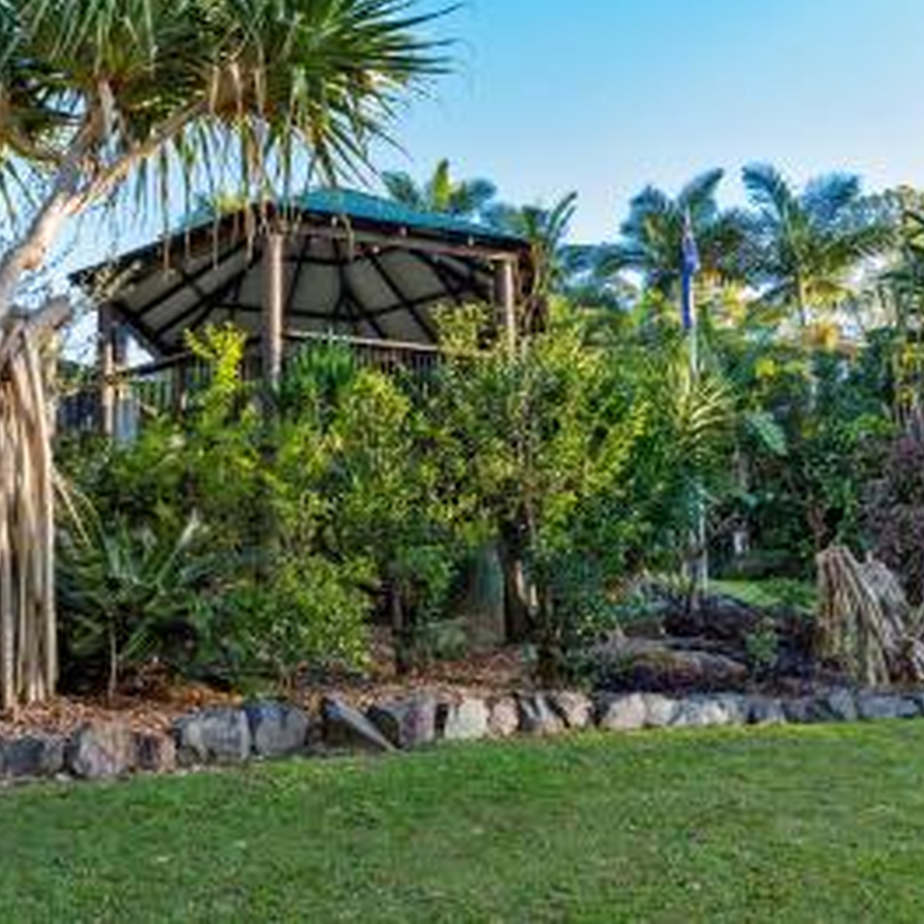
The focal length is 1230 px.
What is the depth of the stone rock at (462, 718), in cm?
605.1
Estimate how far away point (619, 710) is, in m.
6.516
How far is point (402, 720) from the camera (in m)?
5.867
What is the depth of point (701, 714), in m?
6.750
